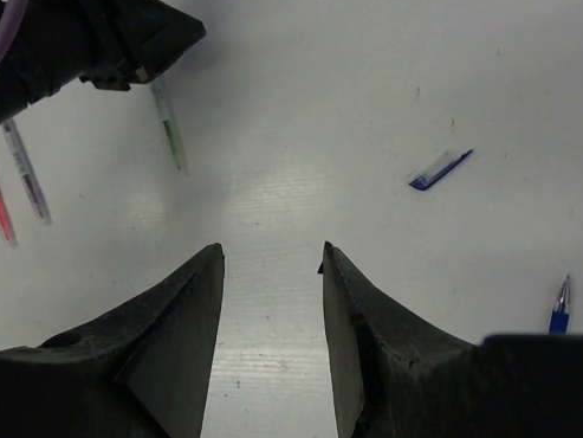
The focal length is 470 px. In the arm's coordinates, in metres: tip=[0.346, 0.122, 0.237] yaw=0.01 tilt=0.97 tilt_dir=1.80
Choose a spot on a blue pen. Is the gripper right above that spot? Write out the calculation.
Blue pen: pixel (559, 315)
Where the gripper would land: (371, 239)
Gap right in the picture ≈ 0.130 m
Gap up in the picture ≈ -0.052 m
Picture right, in the arm's axes = (cos(yaw), sin(yaw)) = (cos(0.01), sin(0.01)) = (1.000, 0.010)
Picture up, in the arm's axes = (-sin(yaw), cos(yaw)) = (-0.010, 1.000)
Move = gap right × picture right + gap up × picture up = 0.130 × (1.000, 0.010) + (-0.052) × (-0.010, 1.000) = (0.131, -0.051) m
Target = tip + move = (0.346, 0.122) + (0.131, -0.051) = (0.477, 0.071) m
Distance to move = √(0.131² + (-0.051)²) = 0.141 m
Lined up (within 0.02 m)? 0.141 ≥ 0.02, so no
